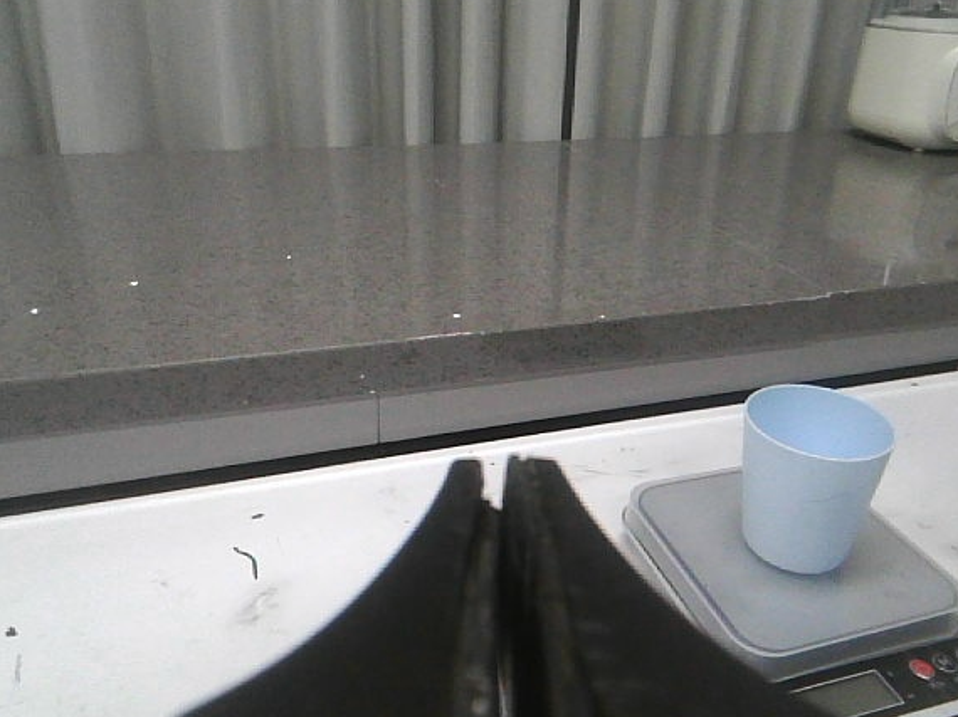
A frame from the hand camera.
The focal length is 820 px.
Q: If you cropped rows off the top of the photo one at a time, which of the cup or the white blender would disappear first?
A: the white blender
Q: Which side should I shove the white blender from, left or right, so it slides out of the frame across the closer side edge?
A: left
